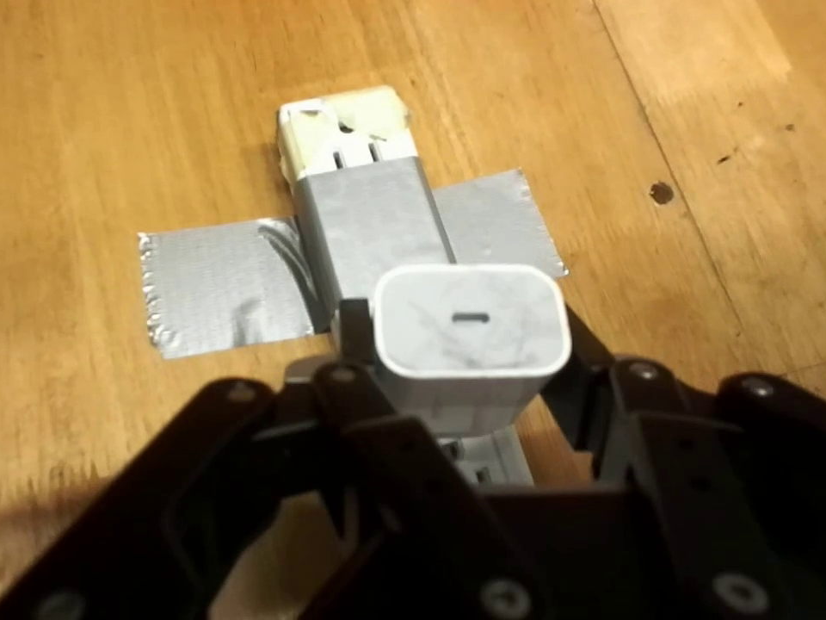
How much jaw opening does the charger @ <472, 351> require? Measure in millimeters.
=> Approximately 44mm
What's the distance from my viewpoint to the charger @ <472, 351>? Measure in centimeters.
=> Approximately 14.0cm
